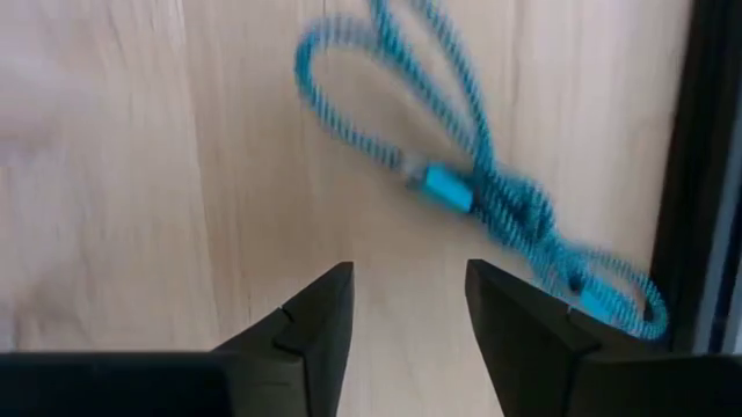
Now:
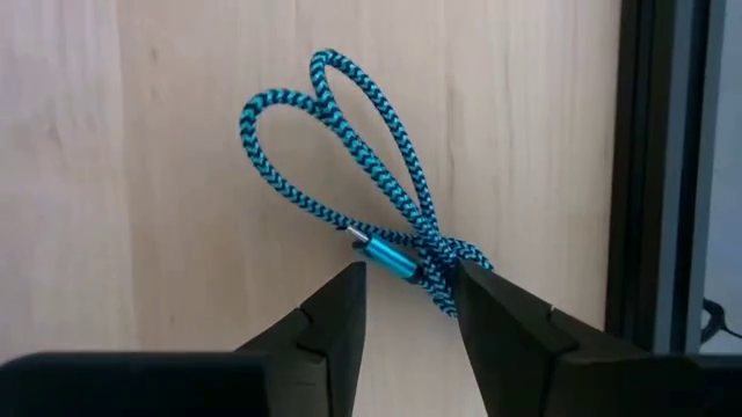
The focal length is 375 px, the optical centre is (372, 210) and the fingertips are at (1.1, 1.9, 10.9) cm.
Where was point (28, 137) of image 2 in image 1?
[88, 32]
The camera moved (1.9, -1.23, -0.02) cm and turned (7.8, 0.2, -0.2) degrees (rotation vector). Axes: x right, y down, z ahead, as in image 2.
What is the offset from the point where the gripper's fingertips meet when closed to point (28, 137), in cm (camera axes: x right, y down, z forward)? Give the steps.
Same point in image 1: (88, 32)
Lens distortion: small
Corrected for the turn = (88, 32) rotated by (-7.8, -0.2, 0.2) degrees = (101, 90)
Parallax in x = 101 - 28 = 73 px
Pixels from centre = 101 - 372 = -271 px
Depth = (focal length * move right - pixels from centre * move ahead) / parallax = (375 * 1.9 - (-271) * (-0.02)) / 73 = (712.5 - 5.42) / 73 = 707.08 / 73 = 9.7 cm
Right of the camera = (x - centre x) * depth / focal length = (28 - 372) * 9.7 / 375 = -8.9 cm
Down from the camera = (y - centre y) * depth / focal length = (137 - 210) * 9.7 / 375 = -1.9 cm
Offset = (right, down, depth) - fingertips = (-8.9, -1.9, 9.7) - (1.1, 1.9, 10.9) = (-10.0, -3.8, -1.2) cm
If I closed now, would that point be between the fingertips? no
